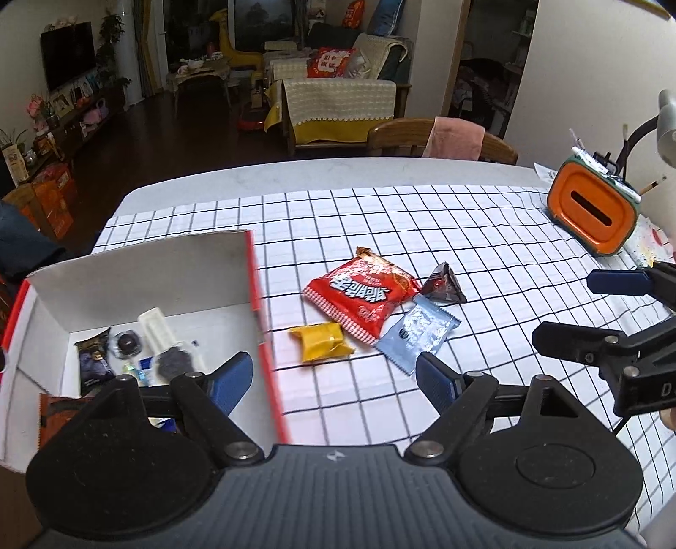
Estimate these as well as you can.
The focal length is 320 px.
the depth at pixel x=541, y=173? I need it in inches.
26.6 in

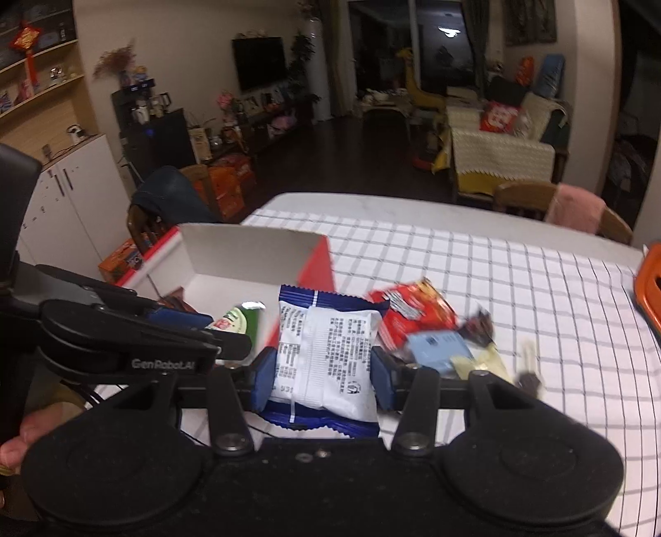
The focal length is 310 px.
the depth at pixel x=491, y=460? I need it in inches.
1.8 in

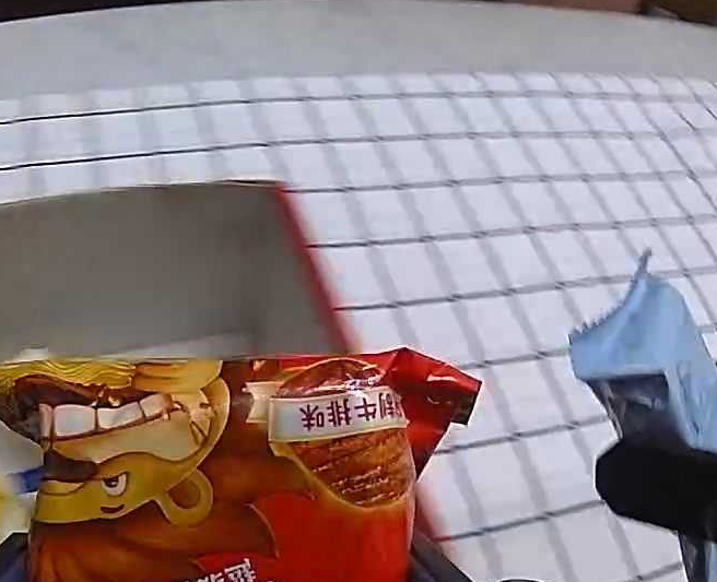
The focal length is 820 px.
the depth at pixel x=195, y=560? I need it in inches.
4.9 in

